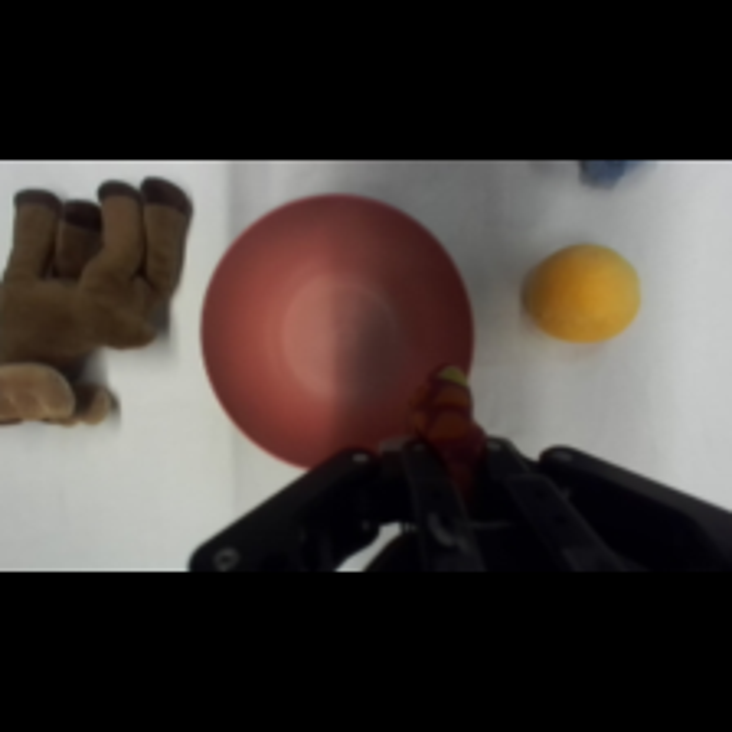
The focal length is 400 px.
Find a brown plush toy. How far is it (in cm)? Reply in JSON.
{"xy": [83, 302], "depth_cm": 26.8}
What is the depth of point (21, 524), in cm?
34.6
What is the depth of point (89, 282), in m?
0.265
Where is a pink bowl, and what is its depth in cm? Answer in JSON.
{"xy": [328, 328], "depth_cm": 30.6}
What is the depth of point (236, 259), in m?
0.256
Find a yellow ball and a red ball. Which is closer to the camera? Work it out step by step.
Yellow ball: at (580, 292), depth: about 24.5 cm
Red ball: at (446, 406), depth: about 12.8 cm
Depths: 12.8 < 24.5
Answer: red ball
